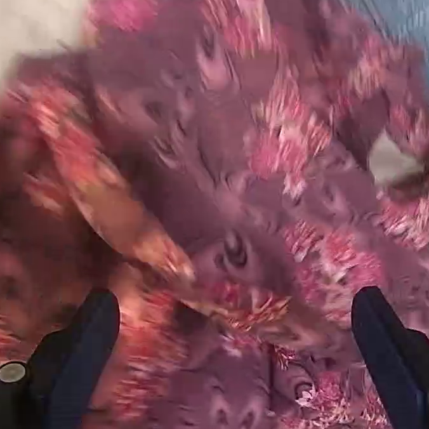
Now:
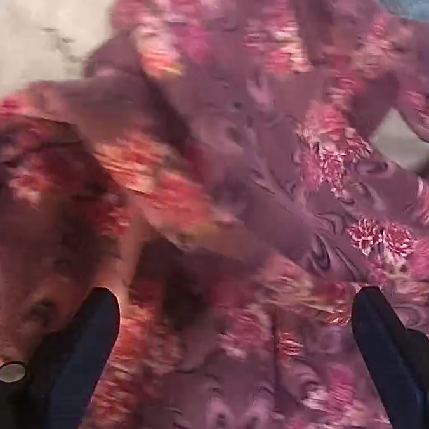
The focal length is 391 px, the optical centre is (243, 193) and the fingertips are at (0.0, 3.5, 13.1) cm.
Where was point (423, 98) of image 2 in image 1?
[410, 117]
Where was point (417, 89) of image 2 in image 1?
[405, 108]
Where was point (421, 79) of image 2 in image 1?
[409, 98]
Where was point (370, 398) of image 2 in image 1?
[355, 397]
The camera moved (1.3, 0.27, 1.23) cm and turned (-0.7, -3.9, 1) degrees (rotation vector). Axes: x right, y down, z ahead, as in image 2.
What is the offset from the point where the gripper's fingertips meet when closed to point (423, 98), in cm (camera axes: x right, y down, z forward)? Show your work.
Same point in image 1: (410, 117)
Lens distortion: too large to triangulate
Depth by eye ≈ 25.2 cm
Right of the camera ≈ 12.9 cm
Down from the camera ≈ -6.8 cm
From the fingertips = (right, down, depth) - fingertips = (12.9, -6.8, 25.2) - (0.0, 3.5, 13.1) = (12.9, -10.3, 12.1) cm
Between the fingers? no
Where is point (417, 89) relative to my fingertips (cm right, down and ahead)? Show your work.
Same point in image 1: (405, 108)
Lens distortion: too large to triangulate
Depth by eye ≈ 24.5 cm
Right of the camera ≈ 12.0 cm
Down from the camera ≈ -7.3 cm
From the fingertips = (right, down, depth) - fingertips = (12.0, -7.3, 24.5) - (0.0, 3.5, 13.1) = (12.0, -10.8, 11.4) cm
Between the fingers? no
